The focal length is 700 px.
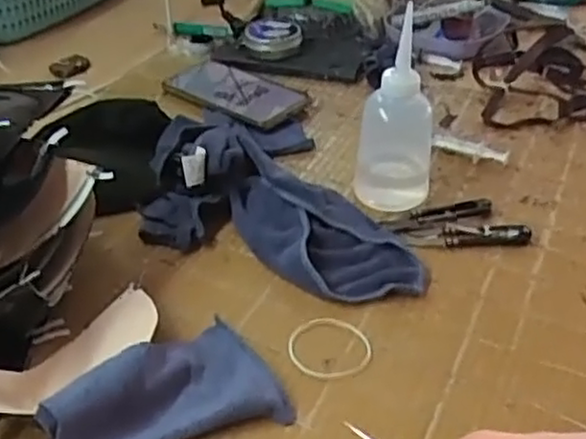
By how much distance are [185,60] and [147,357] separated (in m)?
0.517

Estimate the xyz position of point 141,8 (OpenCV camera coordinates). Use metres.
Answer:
(-0.226, -0.315, 1.029)

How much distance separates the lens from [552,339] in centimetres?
49.8

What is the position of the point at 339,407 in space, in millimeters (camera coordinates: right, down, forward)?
(29, 120, 452)

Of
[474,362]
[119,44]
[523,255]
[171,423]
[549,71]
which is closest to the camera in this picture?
[171,423]

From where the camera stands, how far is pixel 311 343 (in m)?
0.495

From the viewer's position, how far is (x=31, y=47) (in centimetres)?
86.5

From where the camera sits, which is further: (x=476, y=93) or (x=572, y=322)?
(x=476, y=93)

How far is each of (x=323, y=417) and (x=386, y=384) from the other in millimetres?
52

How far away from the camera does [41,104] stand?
471 mm

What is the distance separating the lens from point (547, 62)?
0.810m

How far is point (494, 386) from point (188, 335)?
0.688ft

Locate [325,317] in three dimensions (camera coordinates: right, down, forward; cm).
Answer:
(2.3, 7.1, 51.4)

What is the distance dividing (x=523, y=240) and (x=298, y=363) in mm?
217

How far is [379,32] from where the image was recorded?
898 mm

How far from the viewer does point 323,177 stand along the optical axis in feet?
2.128

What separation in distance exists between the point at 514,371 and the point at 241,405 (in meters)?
0.183

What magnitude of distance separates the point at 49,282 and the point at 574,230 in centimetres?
41.7

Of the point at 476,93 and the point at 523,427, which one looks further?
the point at 476,93

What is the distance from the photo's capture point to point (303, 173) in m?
0.660

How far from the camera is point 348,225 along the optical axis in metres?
0.575

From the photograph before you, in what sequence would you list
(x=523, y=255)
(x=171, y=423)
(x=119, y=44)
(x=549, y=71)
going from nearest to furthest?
(x=171, y=423), (x=523, y=255), (x=549, y=71), (x=119, y=44)

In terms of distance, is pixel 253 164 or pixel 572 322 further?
pixel 253 164
